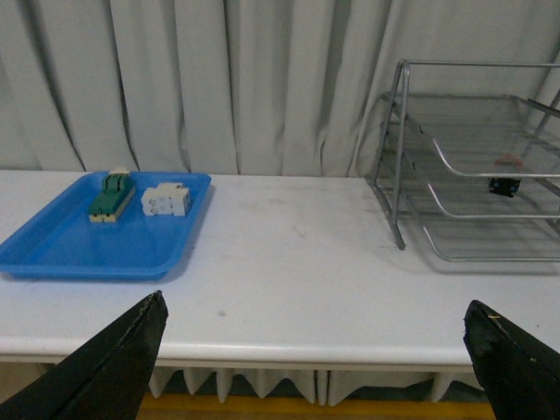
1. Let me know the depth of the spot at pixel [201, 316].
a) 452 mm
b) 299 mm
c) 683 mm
a) 452 mm
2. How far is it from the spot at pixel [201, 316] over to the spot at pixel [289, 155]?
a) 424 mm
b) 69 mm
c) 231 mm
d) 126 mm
a) 424 mm
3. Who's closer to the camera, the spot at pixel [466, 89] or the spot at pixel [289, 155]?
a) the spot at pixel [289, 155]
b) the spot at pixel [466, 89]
b) the spot at pixel [466, 89]
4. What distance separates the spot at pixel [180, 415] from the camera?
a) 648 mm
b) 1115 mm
b) 1115 mm
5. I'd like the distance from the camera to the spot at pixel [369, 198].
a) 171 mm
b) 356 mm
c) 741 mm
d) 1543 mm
c) 741 mm
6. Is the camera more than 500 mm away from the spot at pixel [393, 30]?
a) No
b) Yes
b) Yes
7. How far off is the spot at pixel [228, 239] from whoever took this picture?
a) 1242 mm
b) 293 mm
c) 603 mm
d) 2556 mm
c) 603 mm
